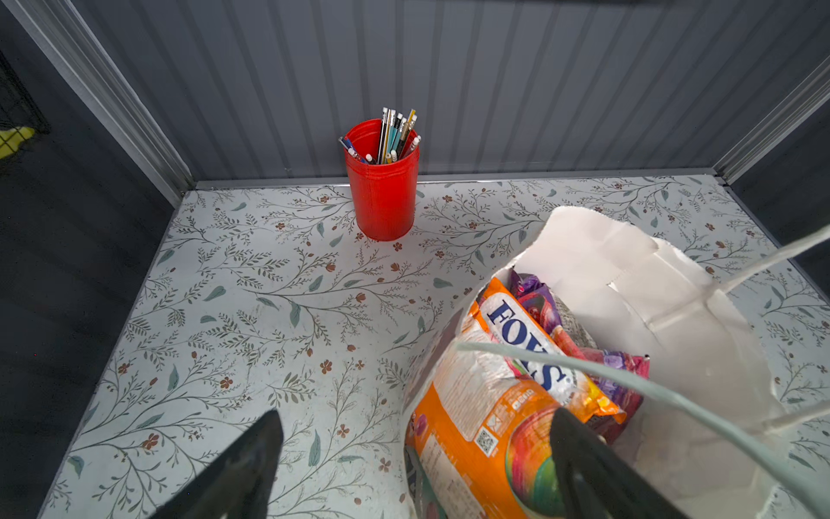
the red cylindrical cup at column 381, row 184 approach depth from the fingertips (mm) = 352
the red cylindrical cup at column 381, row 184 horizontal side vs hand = left
